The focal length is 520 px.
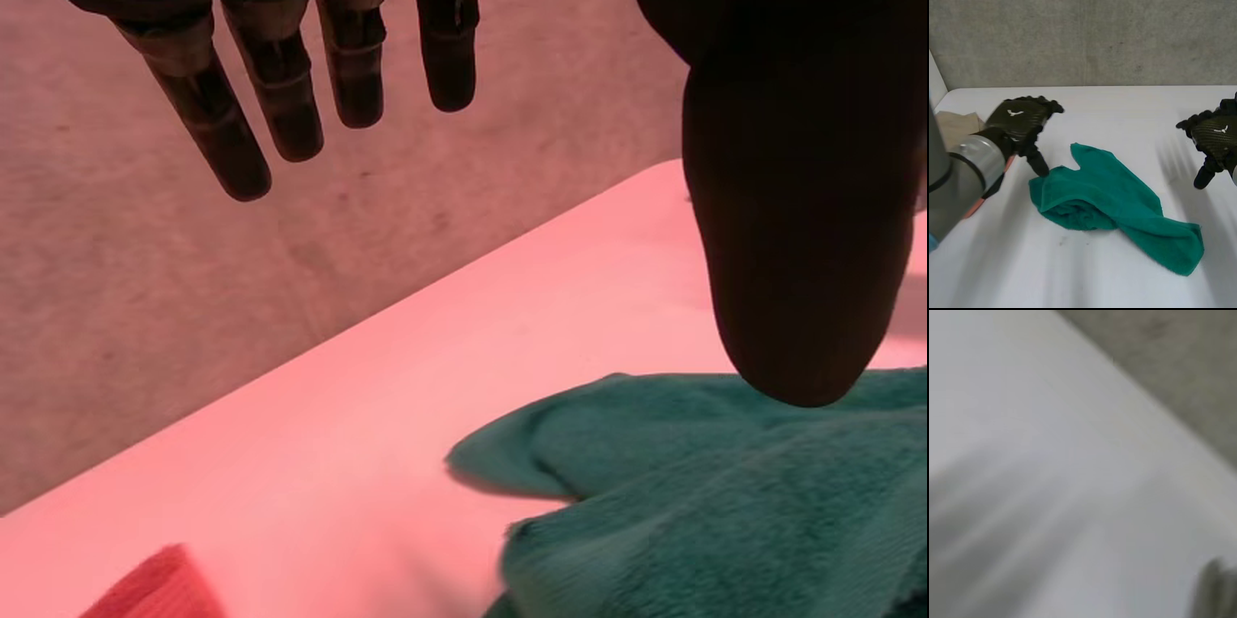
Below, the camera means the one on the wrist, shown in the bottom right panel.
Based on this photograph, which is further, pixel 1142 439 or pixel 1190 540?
pixel 1142 439

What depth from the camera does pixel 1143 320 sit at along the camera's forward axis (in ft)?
2.206

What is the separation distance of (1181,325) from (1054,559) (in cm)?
42.8

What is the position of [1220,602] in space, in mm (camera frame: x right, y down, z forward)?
(98, 100, 394)

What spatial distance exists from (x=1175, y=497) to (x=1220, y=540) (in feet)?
0.187

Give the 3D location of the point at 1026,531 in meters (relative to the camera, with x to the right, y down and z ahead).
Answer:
(-0.037, 0.043, 0.331)

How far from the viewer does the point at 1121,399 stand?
0.617 metres

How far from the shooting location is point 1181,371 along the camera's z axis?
2.224ft

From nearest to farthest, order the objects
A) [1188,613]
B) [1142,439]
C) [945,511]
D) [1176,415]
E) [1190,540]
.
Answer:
[945,511] < [1188,613] < [1190,540] < [1142,439] < [1176,415]

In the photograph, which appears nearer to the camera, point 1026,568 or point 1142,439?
point 1026,568

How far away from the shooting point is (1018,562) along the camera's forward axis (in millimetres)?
308

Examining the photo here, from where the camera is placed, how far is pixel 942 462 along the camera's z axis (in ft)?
1.068

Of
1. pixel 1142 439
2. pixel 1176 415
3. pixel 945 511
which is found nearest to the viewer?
pixel 945 511

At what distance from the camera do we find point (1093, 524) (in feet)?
1.270

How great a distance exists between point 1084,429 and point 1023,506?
16.0 cm

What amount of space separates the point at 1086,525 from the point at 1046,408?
0.449 ft

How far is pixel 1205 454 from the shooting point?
66.7cm

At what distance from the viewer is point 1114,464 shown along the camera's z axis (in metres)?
0.477

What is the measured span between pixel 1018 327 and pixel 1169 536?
28.7 centimetres

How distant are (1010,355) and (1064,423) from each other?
9.4 centimetres

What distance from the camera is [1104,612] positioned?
0.328 metres

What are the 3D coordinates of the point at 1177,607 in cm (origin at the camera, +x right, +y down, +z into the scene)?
(6.6, 10.1, 38.2)
